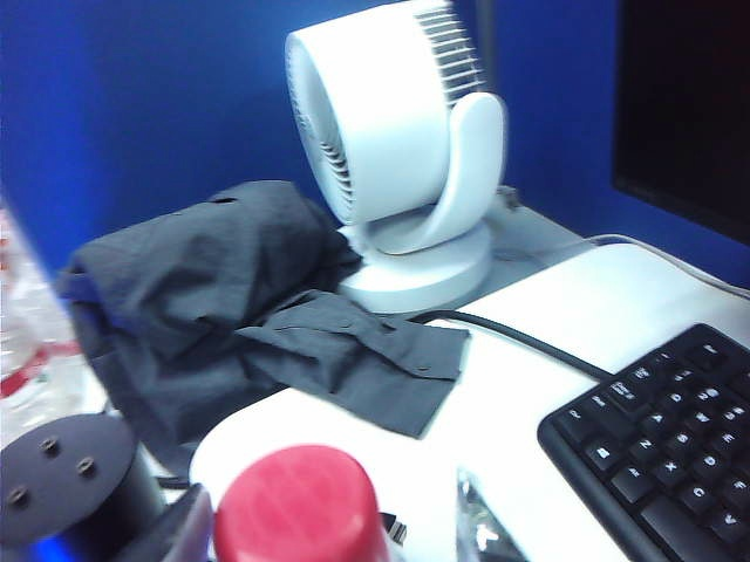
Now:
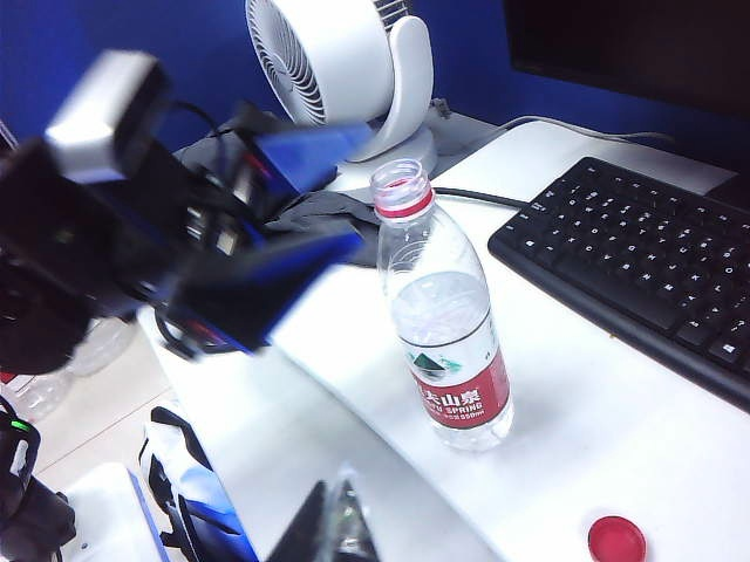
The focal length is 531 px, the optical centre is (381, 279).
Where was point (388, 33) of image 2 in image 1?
[450, 110]
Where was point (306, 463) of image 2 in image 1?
out of view
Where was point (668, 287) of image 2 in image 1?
out of view
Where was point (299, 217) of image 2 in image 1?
[288, 326]
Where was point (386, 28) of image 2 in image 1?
[448, 104]
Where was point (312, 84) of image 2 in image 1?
[342, 160]
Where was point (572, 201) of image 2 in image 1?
[676, 397]
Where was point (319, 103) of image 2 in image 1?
[348, 183]
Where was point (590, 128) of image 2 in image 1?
[705, 270]
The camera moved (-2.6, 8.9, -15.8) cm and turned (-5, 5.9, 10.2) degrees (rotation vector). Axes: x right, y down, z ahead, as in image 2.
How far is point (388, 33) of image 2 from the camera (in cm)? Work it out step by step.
Match in image 1: (450, 110)
Lens distortion: small
With the camera's turn undone = (450, 110) rotated by (5, -5.9, -10.2) degrees = (361, 54)
Shift in x = 361 - 388 = -27 px
Pixels from centre = 361 - 381 = -20 px
Depth = (focal length · move right - pixels from centre · move ahead) / shift = (531 · (-2.6) - (-20) · (-15.8)) / (-27) = (-1380.6 - 316) / (-27) = -1696.6 / (-27) = 62.8 cm
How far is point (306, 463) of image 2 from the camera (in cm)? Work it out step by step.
Match in image 1: out of view, so can't triangulate
Estimated depth ≈ 45.7 cm
